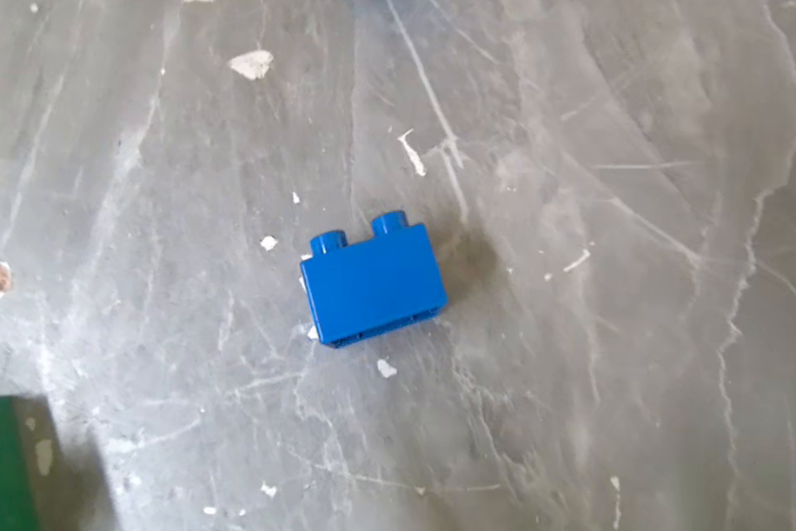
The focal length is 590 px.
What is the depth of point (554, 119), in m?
0.182
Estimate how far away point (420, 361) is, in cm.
16.9
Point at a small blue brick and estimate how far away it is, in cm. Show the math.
Pixel: (373, 282)
Edge pixels: (308, 297), (434, 258)
Apparent size = sqrt((434 - 308)^2 + (297 - 258)^2) = 132 px
Actual size ≈ 3.2 cm
Distance from the camera = focal length * actual size / apparent size = 590 * 3.2 / 132 = 14.3 cm
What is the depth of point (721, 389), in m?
0.164
